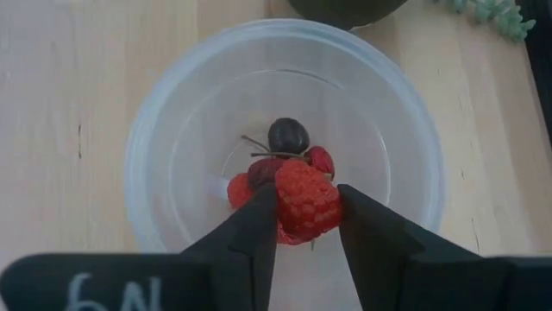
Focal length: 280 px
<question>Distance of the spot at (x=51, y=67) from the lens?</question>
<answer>6.8 inches</answer>
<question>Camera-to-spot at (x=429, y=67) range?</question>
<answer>7.7 inches</answer>
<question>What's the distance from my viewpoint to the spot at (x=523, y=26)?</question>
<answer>7.8 inches</answer>
